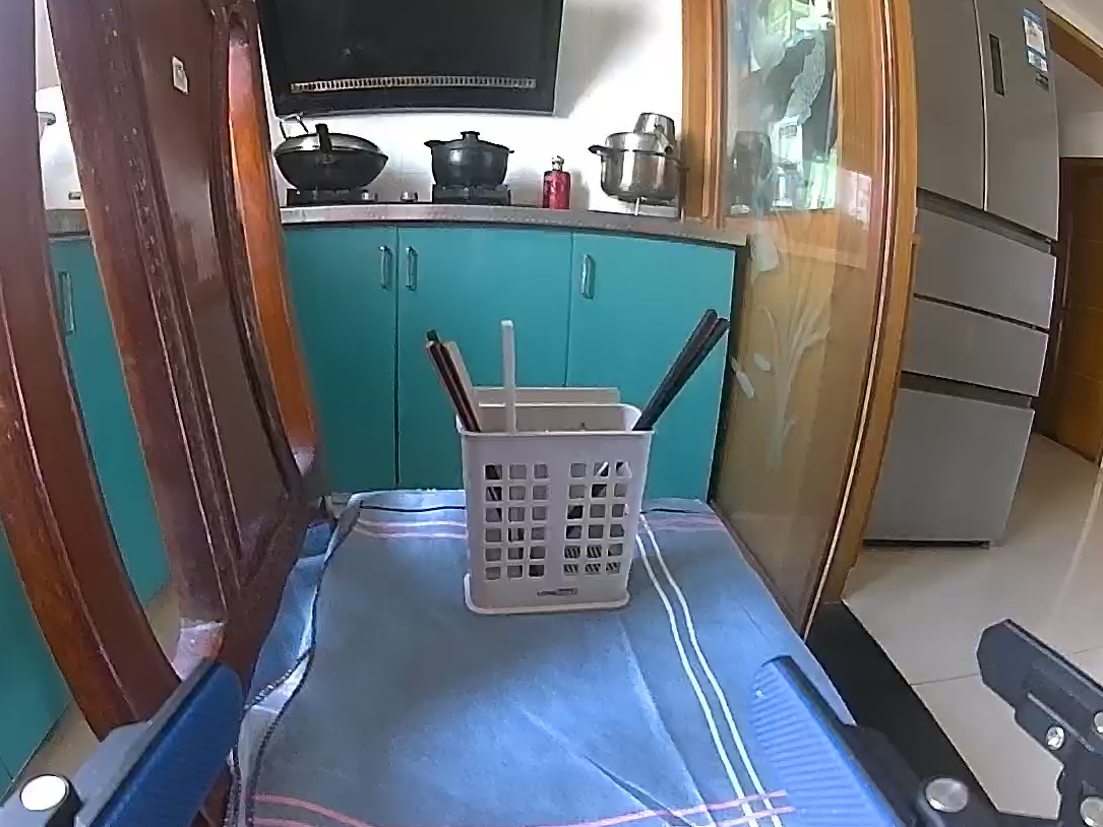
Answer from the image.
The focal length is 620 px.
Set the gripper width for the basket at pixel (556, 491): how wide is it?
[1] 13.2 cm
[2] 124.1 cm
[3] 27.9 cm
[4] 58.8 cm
1
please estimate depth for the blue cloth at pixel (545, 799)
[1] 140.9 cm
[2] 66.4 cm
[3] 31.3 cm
3
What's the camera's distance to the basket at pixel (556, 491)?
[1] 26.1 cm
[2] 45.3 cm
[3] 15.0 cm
2
